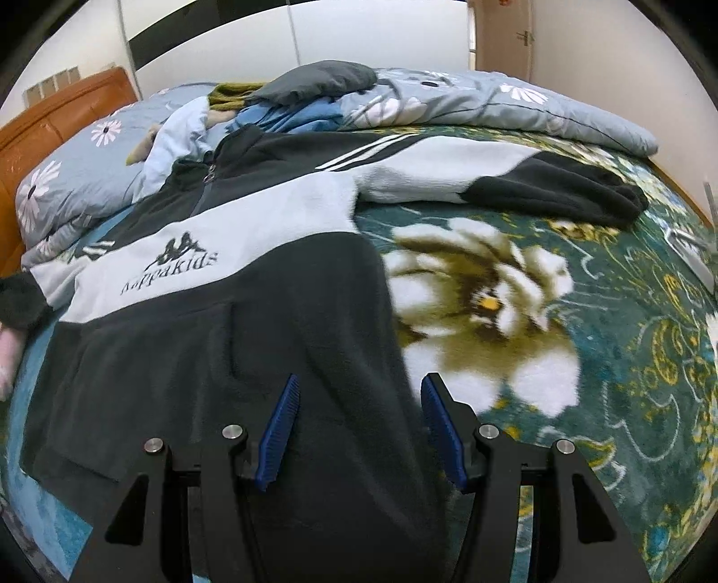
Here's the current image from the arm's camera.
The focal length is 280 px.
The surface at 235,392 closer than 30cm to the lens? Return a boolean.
True
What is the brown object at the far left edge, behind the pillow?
A headboard
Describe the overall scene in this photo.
A garment is spread out across a bed with a patterned floral cover, with bedding and other crumpled cloth piled toward the back. Two black gripper jaws with blue pads reach in from the bottom edge. A pale wall and a door are visible in the background.
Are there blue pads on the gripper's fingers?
Yes, there are.
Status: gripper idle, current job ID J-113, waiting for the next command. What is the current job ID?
J-113
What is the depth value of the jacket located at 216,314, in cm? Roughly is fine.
16cm
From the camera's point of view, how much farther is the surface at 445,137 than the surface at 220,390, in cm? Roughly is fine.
15cm
